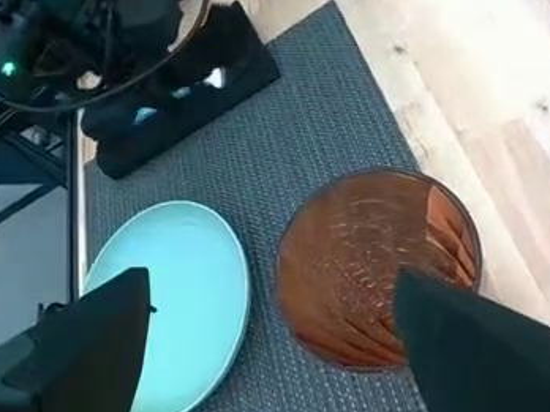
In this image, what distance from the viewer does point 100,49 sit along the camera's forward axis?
1.510 ft

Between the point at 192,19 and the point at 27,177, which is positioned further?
the point at 27,177

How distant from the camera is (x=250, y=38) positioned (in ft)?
1.774

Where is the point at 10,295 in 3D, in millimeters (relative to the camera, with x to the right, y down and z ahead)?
(-1125, 383, 2070)

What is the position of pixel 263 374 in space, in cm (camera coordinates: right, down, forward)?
(-1.0, 13.1, 40.1)

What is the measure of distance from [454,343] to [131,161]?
20.53 inches

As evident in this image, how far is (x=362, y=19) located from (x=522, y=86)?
16.7cm

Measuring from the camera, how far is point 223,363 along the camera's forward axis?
39.8 centimetres

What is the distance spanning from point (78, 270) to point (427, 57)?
420 millimetres

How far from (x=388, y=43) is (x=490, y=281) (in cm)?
23.1

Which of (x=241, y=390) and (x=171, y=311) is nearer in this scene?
(x=241, y=390)

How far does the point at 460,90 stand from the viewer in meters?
0.414

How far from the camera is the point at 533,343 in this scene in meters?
0.075

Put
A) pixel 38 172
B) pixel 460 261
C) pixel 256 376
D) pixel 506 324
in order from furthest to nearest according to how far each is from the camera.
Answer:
pixel 38 172, pixel 256 376, pixel 460 261, pixel 506 324

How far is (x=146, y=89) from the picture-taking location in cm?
50.9

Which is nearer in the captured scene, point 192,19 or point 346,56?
point 346,56

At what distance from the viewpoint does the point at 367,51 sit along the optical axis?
476mm

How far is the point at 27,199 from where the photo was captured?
2294 millimetres

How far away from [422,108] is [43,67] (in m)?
0.328

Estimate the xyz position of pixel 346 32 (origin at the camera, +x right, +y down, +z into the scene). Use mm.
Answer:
(67, -167, 497)

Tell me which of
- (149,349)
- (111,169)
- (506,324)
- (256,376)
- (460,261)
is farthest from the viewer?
(111,169)

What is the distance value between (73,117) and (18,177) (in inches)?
74.86

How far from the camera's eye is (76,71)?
478 mm
